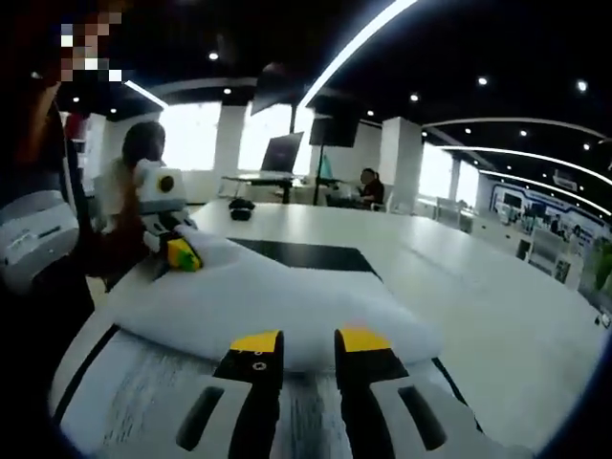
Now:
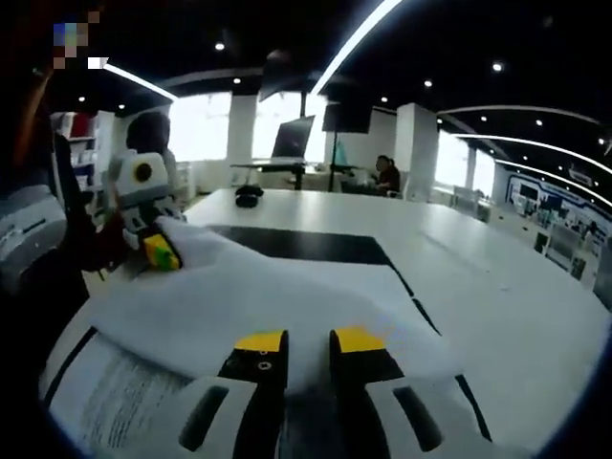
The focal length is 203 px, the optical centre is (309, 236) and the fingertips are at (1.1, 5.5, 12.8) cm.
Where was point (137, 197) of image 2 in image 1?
[158, 205]
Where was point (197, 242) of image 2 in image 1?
[214, 247]
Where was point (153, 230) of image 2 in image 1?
[175, 235]
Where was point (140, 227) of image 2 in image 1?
[161, 231]
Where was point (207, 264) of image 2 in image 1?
[224, 266]
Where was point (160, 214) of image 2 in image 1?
[178, 223]
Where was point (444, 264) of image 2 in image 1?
[424, 272]
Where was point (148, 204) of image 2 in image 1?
[167, 213]
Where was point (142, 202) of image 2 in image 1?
[162, 210]
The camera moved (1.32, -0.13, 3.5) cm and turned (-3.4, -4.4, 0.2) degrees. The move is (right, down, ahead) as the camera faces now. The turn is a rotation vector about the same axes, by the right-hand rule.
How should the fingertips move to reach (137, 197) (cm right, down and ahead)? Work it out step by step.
Match in image 1: (158, 205)
Lens distortion: too large to triangulate
Depth by eye ≈ 18.4 cm
Right of the camera ≈ -21.8 cm
Down from the camera ≈ -5.0 cm
Offset = (right, down, depth) − fingertips = (-21.8, -5.0, 18.4) − (1.1, 5.5, 12.8) = (-22.9, -10.5, 5.6) cm
Between the fingers? no
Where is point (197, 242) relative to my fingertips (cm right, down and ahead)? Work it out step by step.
Match in image 1: (214, 247)
Lens distortion: too large to triangulate
Depth by eye ≈ 16.9 cm
Right of the camera ≈ -10.5 cm
Down from the camera ≈ 0.6 cm
Offset = (right, down, depth) − fingertips = (-10.5, 0.6, 16.9) − (1.1, 5.5, 12.8) = (-11.6, -4.9, 4.1) cm
Between the fingers? no
